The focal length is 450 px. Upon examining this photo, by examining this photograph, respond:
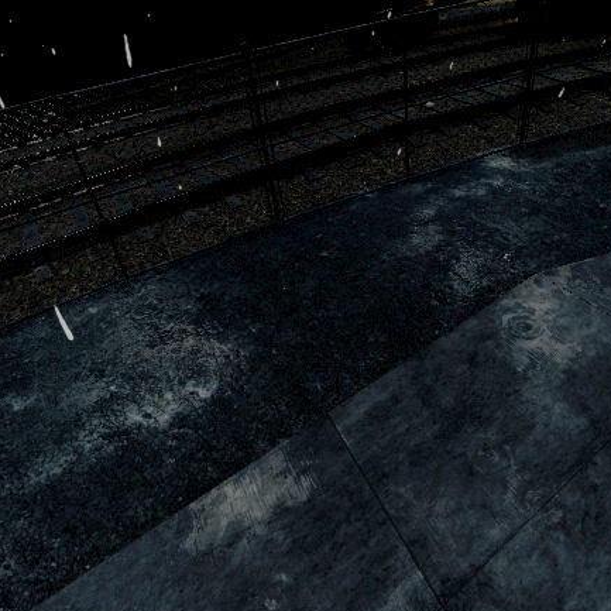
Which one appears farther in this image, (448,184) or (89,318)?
(448,184)

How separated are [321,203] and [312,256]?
4.39 ft

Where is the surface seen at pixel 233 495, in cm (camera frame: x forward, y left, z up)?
(285, 44, -113)

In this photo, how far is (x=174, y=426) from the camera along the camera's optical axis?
355 centimetres

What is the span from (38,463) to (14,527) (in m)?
0.46

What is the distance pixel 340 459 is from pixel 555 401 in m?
1.44

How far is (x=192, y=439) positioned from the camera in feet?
11.4

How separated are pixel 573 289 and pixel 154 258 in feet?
14.7

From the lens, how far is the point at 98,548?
301 centimetres

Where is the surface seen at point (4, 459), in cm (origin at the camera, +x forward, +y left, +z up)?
(350, 229, -115)

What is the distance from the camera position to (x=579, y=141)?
21.7ft

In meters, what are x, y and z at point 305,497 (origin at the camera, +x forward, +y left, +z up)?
(2.78, 0.01, -1.11)

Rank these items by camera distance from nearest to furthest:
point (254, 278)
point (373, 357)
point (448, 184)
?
point (373, 357)
point (254, 278)
point (448, 184)

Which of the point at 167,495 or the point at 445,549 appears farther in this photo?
the point at 167,495

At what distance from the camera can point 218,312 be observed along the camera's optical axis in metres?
4.56

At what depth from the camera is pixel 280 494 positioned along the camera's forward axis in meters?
2.82

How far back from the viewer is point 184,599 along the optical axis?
2454 millimetres

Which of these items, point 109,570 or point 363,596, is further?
point 109,570

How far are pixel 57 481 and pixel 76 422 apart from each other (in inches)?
20.1

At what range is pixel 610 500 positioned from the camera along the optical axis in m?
2.56

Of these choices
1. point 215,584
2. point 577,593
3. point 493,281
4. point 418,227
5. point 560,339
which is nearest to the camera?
point 577,593

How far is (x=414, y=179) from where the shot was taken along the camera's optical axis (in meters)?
6.37

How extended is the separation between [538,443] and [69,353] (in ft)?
13.1
